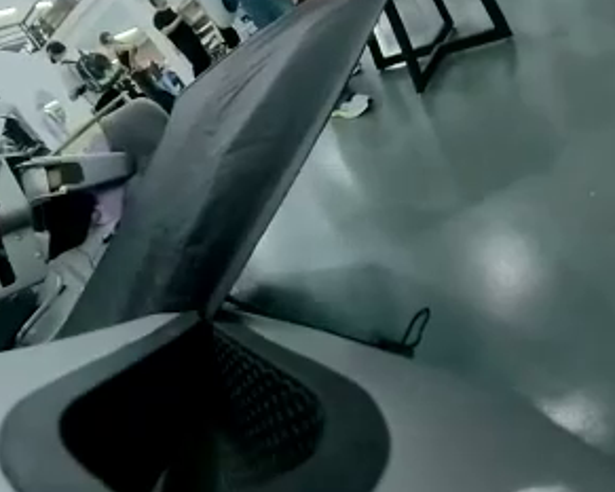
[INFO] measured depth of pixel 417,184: 938mm
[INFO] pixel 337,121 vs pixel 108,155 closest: Pixel 108,155
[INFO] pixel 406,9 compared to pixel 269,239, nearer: Pixel 269,239
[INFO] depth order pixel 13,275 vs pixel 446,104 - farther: Pixel 446,104
